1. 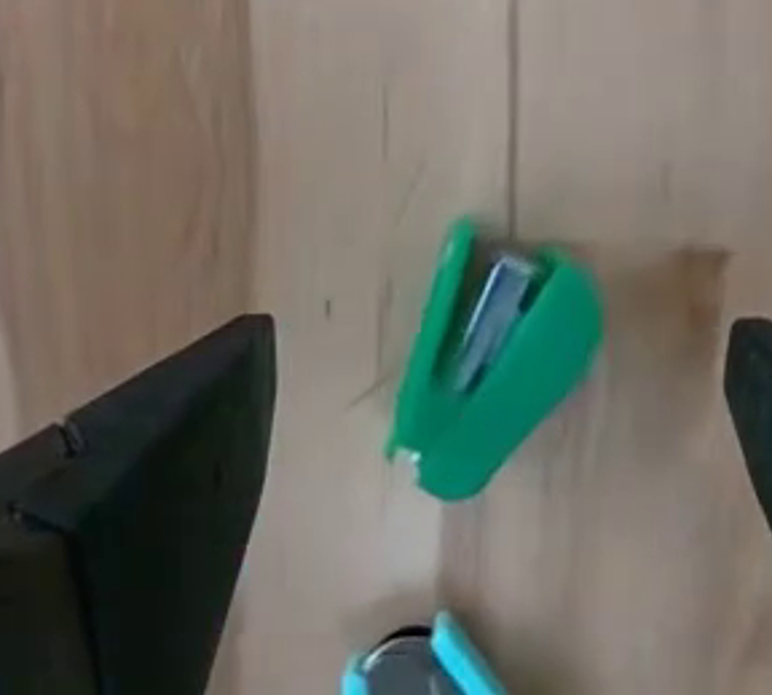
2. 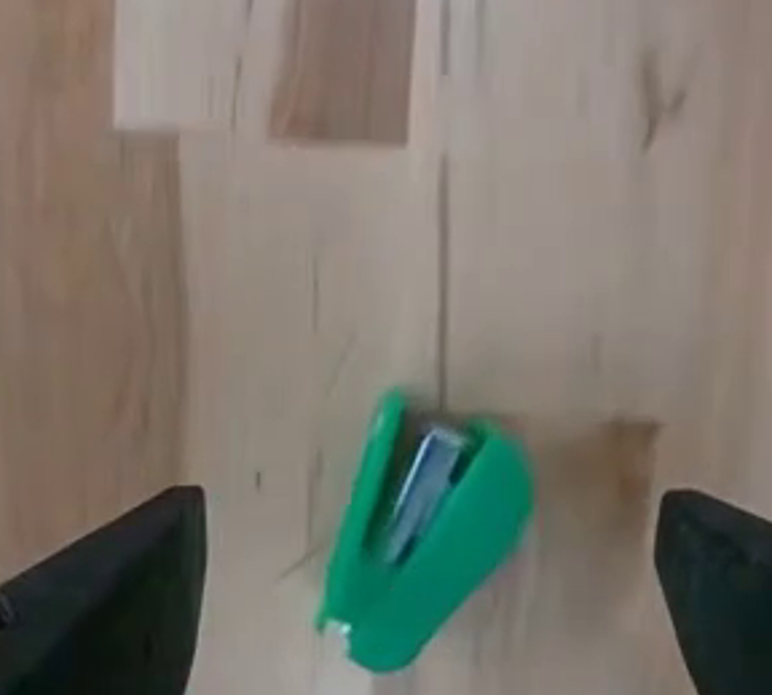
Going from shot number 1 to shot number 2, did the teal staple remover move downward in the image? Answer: Yes.
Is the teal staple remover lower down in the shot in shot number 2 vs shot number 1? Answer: Yes.
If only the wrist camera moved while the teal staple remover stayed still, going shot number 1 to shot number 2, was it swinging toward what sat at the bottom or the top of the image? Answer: The top.
